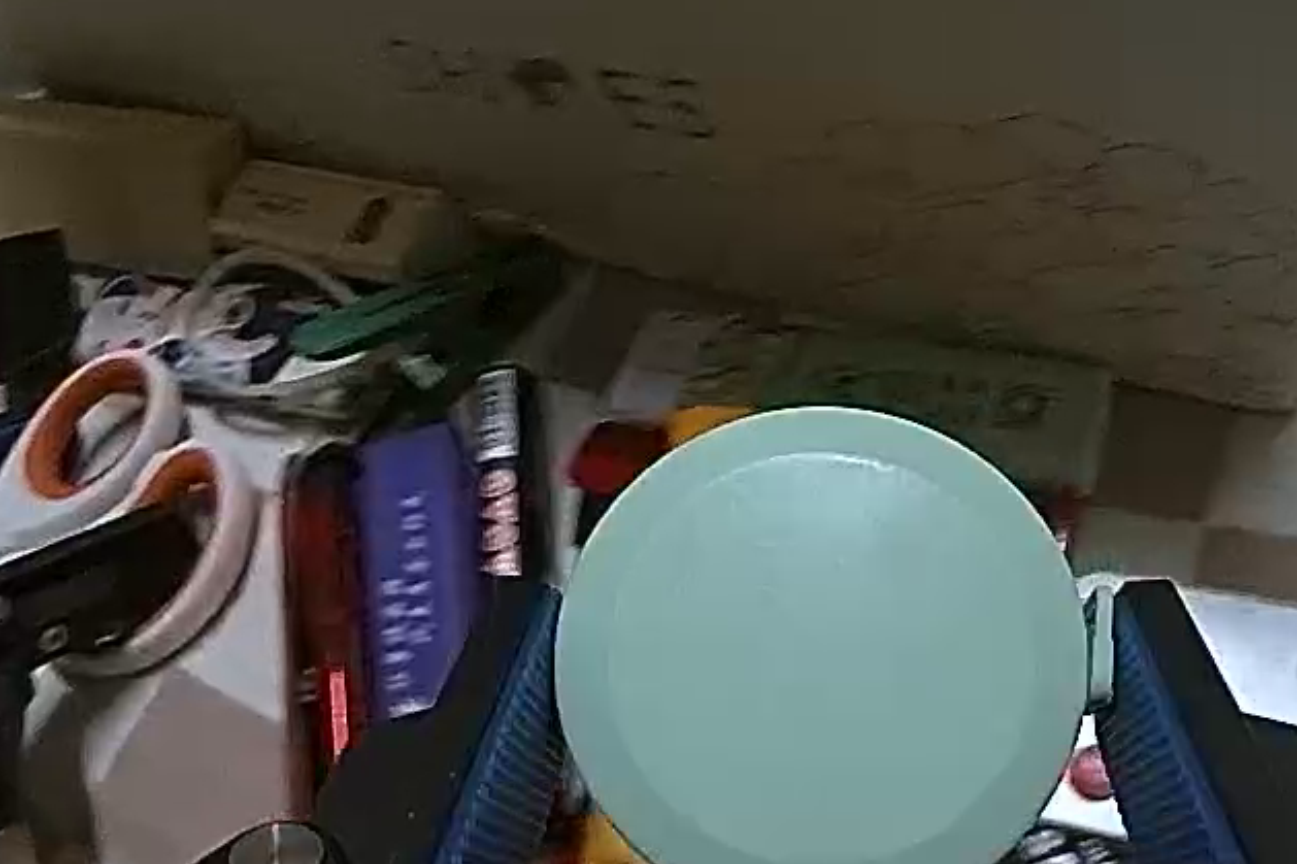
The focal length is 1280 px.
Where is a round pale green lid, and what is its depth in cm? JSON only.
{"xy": [821, 650], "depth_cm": 10.7}
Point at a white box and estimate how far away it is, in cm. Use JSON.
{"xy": [854, 17], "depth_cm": 15.5}
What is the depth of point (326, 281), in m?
0.227
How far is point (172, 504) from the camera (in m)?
0.205
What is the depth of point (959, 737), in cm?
10.4
